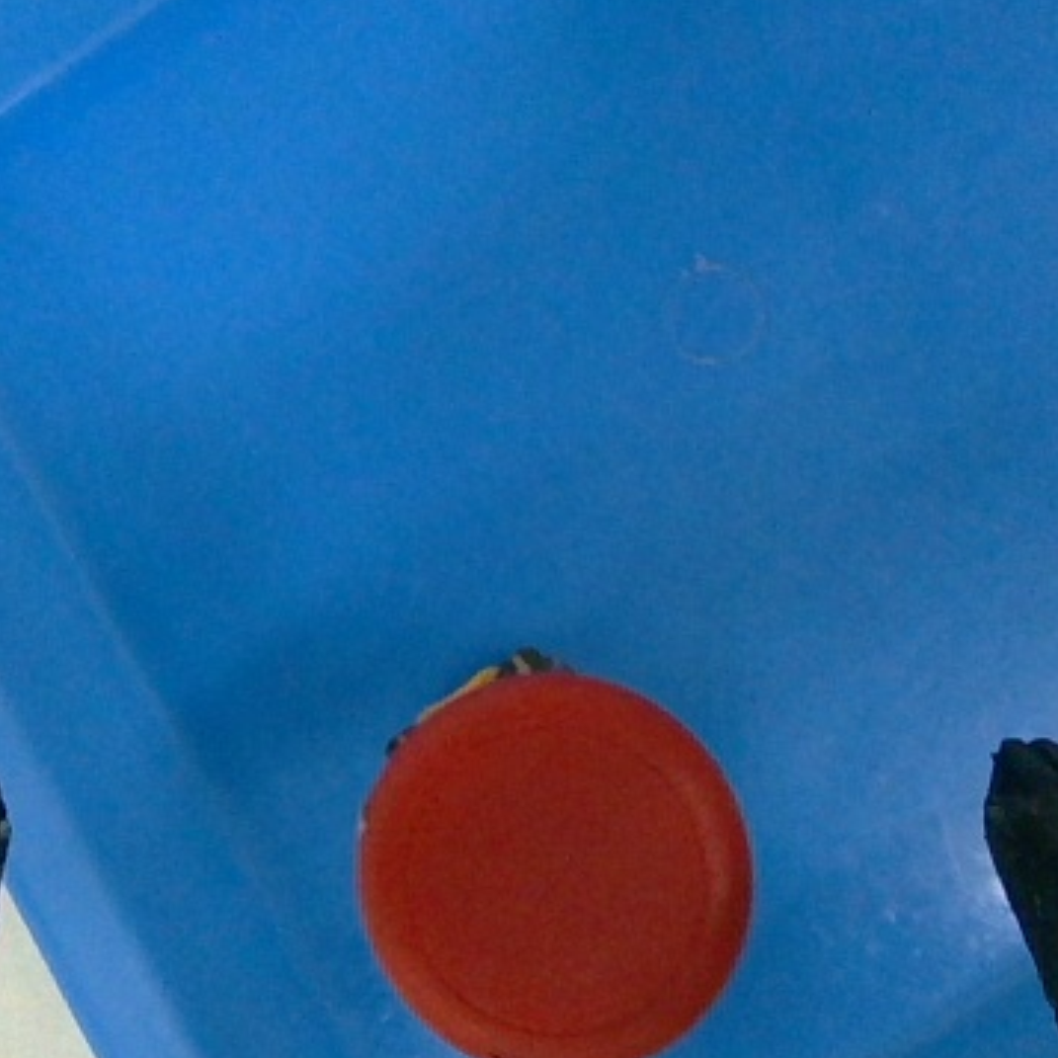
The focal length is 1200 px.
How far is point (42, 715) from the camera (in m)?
0.180
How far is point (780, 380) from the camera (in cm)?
19.5
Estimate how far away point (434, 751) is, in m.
0.120
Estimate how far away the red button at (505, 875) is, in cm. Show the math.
Physical size ≈ 3.8 cm
Opposite edges: (360, 875), (751, 875)
Size in the image = 751 - 360 = 391 px
Depth = focal length * physical size / size in the image = 1200 * 3.8 / 391 = 11.7 cm
